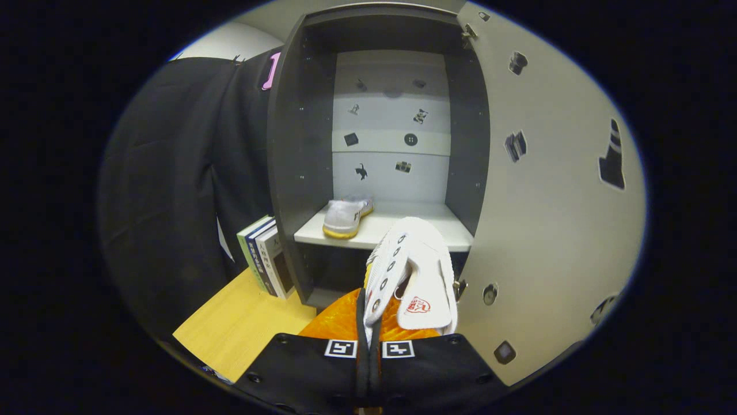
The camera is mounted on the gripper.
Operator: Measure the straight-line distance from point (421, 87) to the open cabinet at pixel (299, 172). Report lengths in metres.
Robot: 0.445 m
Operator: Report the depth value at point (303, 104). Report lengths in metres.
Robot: 0.293 m
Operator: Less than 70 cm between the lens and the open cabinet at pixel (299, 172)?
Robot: Yes
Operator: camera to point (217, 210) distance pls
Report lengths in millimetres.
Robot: 668 mm
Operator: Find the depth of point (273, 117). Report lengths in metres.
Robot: 0.216 m
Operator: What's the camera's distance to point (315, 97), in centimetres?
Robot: 33.5 cm
